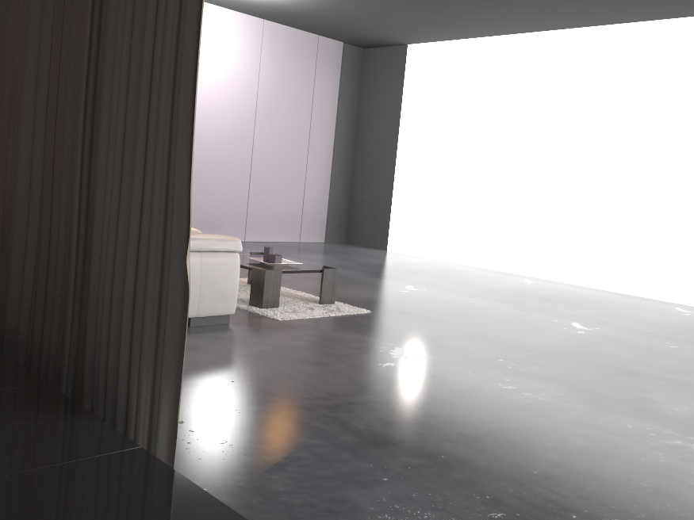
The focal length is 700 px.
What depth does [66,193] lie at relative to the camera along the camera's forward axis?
2255 millimetres

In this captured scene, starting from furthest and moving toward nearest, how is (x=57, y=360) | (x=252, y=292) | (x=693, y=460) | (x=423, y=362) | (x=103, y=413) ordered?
(x=252, y=292) > (x=423, y=362) > (x=693, y=460) > (x=57, y=360) > (x=103, y=413)

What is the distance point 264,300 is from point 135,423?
9.71 ft

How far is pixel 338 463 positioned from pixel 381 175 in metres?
8.30

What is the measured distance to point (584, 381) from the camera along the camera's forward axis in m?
3.79

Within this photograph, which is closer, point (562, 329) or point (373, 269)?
point (562, 329)

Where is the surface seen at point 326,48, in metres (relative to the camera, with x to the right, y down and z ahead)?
(-0.30, -3.07, 10.06)

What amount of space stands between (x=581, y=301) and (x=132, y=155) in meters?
5.79

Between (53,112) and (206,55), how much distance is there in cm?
675

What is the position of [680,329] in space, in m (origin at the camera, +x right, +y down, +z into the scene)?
(2.71, 0.56, 5.83)

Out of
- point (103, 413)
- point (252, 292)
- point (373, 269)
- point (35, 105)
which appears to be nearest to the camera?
point (103, 413)

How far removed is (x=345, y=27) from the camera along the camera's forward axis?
9263mm

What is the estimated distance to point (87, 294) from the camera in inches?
83.9

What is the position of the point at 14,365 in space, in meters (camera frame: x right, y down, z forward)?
(-0.98, 0.31, 2.07)

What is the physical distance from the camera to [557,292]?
24.5ft

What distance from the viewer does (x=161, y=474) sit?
145 cm

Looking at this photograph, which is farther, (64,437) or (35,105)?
(35,105)

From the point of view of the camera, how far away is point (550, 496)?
7.49 ft

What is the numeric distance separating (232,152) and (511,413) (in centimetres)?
679

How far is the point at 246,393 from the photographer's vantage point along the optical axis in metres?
3.00

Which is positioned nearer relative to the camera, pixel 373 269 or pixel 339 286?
pixel 339 286

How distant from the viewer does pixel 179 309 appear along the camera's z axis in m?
1.75

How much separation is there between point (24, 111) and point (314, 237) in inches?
316
